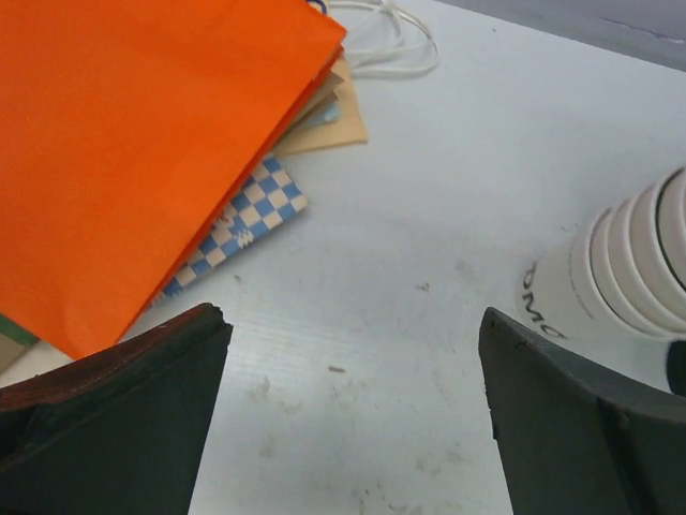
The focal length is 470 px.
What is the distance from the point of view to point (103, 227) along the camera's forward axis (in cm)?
28.1

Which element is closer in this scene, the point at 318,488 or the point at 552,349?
the point at 552,349

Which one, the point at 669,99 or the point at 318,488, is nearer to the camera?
the point at 318,488

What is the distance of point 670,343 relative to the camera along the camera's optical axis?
375 millimetres

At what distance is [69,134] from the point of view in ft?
0.943

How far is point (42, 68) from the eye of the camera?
0.960 feet

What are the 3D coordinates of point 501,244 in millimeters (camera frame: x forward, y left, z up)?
(379, -131, 11)

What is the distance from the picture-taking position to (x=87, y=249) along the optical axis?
0.278m

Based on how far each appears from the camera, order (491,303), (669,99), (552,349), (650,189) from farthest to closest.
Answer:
1. (669,99)
2. (491,303)
3. (650,189)
4. (552,349)

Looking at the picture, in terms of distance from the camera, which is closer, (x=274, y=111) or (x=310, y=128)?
(x=274, y=111)

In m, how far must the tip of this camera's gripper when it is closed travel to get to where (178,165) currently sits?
0.190

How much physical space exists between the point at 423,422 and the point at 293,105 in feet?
0.785

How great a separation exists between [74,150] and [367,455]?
272mm

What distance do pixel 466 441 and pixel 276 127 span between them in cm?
25.7

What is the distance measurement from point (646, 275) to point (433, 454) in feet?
0.621

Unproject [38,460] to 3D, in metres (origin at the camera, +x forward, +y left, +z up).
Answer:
(0.068, 0.044, -0.029)

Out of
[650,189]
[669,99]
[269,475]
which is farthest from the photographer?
[669,99]

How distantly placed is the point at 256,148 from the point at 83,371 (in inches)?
8.75

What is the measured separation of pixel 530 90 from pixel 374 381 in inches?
11.97

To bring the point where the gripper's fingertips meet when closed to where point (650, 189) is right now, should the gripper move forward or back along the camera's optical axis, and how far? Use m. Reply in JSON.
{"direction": "forward", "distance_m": 0.083}

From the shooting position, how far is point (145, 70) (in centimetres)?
29.7

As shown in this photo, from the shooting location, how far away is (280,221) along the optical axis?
33.2 centimetres

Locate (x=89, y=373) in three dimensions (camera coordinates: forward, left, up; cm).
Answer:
(9.0, 4.9, -2.2)

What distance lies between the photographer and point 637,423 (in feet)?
0.195

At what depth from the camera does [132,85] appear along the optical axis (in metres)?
0.295

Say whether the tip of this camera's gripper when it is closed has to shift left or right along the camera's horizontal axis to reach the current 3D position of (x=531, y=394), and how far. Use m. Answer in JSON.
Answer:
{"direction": "right", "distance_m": 0.039}

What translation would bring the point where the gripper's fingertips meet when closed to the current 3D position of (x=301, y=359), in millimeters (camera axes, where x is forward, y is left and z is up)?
(184, 31, -54)
